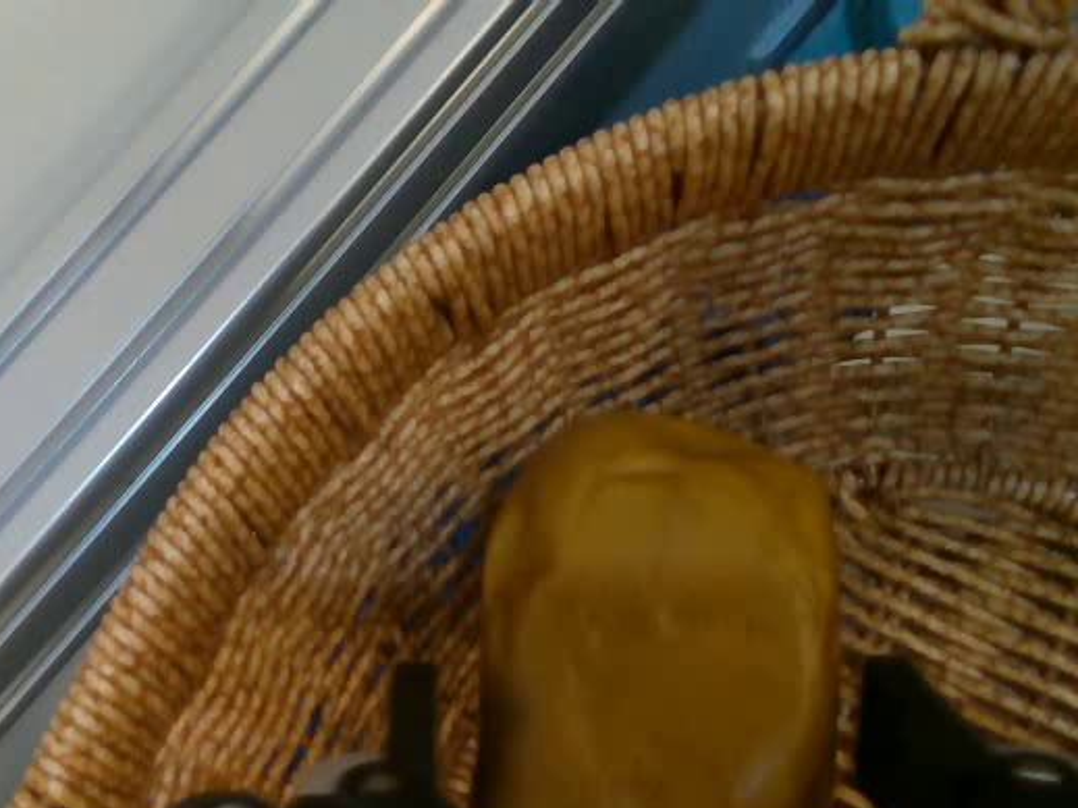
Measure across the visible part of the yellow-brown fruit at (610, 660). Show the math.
Physical size ≈ 5.3 cm
Opposite edges: (483, 656), (842, 670)
Size in the image = √((842 − 483)² + (670 − 656)²) = 359 px
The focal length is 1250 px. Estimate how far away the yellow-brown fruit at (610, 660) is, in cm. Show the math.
Depth = focal length × physical size / size in the image = 1250 × 5.3 / 359 = 18.5 cm
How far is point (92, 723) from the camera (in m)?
0.184
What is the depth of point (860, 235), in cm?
21.1
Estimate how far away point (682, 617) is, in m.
0.185
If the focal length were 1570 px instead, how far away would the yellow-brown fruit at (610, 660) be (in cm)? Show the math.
Depth = focal length × physical size / size in the image = 1570 × 5.3 / 359 = 23.2 cm
